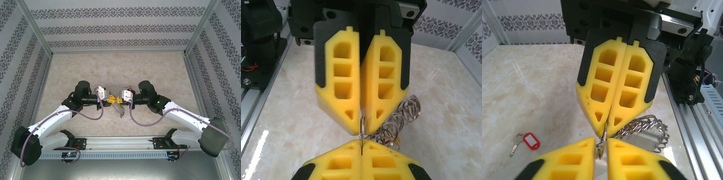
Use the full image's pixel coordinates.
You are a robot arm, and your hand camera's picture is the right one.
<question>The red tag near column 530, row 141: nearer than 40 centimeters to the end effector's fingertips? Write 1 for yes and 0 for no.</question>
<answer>1</answer>
